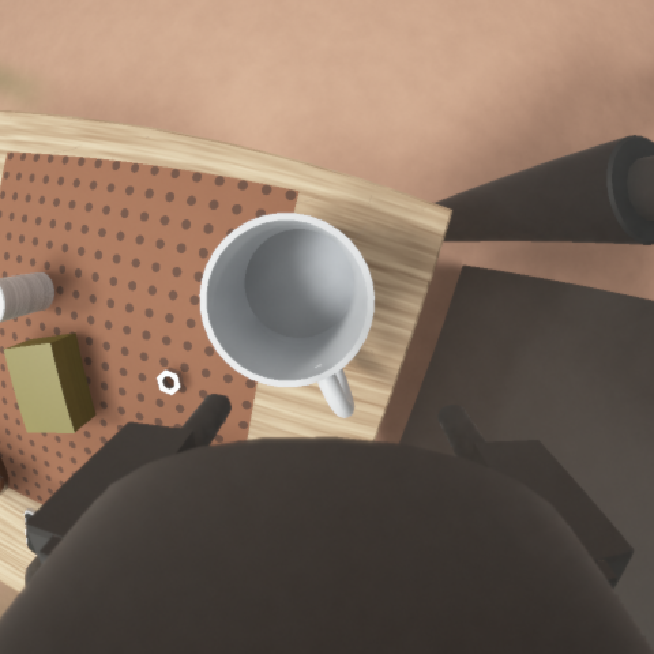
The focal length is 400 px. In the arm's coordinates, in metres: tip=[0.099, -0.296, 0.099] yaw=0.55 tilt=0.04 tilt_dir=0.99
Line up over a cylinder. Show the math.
Cylinder: pixel (15, 296)
Going straight down, the gripper lands at: (330, 341)
Offset right in the picture ≈ -0.218 m
Offset up in the picture ≈ 0.026 m
Picture right, in the arm's axes = (cos(yaw), sin(yaw)) = (cos(0.55), sin(0.55)) = (0.853, 0.523)
Picture up, in the arm's axes = (-sin(yaw), cos(yaw)) = (-0.523, 0.853)
Move = offset right × picture right + offset up × picture up = -0.218 × (0.853, 0.523) + 0.026 × (-0.523, 0.853) = (-0.200, -0.092) m
Target = tip + move = (0.099, -0.296) + (-0.200, -0.092) = (-0.101, -0.388) m
Length of the move = √((-0.200)² + (-0.092)²) = 0.220 m
Lined up already (within 0.02 m)? 0.220 ≥ 0.02, so no
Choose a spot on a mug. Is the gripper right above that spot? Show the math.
Mug: pixel (289, 304)
Going straight down, the gripper lands at: (330, 341)
Offset right in the picture ≈ -0.028 m
Offset up in the picture ≈ 0.019 m
Picture right, in the arm's axes = (cos(yaw), sin(yaw)) = (cos(0.55), sin(0.55)) = (0.853, 0.523)
Picture up, in the arm's axes = (-sin(yaw), cos(yaw)) = (-0.523, 0.853)
Move = offset right × picture right + offset up × picture up = -0.028 × (0.853, 0.523) + 0.019 × (-0.523, 0.853) = (-0.034, 0.002) m
Target = tip + move = (0.099, -0.296) + (-0.034, 0.002) = (0.065, -0.294) m
Length of the move = √((-0.034)² + 0.002²) = 0.034 m
Lined up (within 0.02 m)? 0.034 ≥ 0.02, so no
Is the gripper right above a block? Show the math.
Block: pixel (51, 384)
Going straight down, the gripper lands at: (330, 341)
Offset right in the picture ≈ -0.203 m
Offset up in the picture ≈ -0.040 m
Picture right, in the arm's axes = (cos(yaw), sin(yaw)) = (cos(0.55), sin(0.55)) = (0.853, 0.523)
Picture up, in the arm's axes = (-sin(yaw), cos(yaw)) = (-0.523, 0.853)
Move = offset right × picture right + offset up × picture up = -0.203 × (0.853, 0.523) + (-0.040) × (-0.523, 0.853) = (-0.152, -0.140) m
Target = tip + move = (0.099, -0.296) + (-0.152, -0.140) = (-0.053, -0.436) m
Length of the move = √((-0.152)² + (-0.140)²) = 0.207 m
Lined up (within 0.02 m)? 0.207 ≥ 0.02, so no
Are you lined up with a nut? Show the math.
Nut: pixel (166, 384)
Going straight down, the gripper lands at: (330, 341)
Offset right in the picture ≈ -0.118 m
Offset up in the picture ≈ -0.043 m
Picture right, in the arm's axes = (cos(yaw), sin(yaw)) = (cos(0.55), sin(0.55)) = (0.853, 0.523)
Picture up, in the arm's axes = (-sin(yaw), cos(yaw)) = (-0.523, 0.853)
Move = offset right × picture right + offset up × picture up = -0.118 × (0.853, 0.523) + (-0.043) × (-0.523, 0.853) = (-0.078, -0.098) m
Target = tip + move = (0.099, -0.296) + (-0.078, -0.098) = (0.021, -0.394) m
Length of the move = √((-0.078)² + (-0.098)²) = 0.125 m
Lined up (within 0.02 m)? 0.125 ≥ 0.02, so no
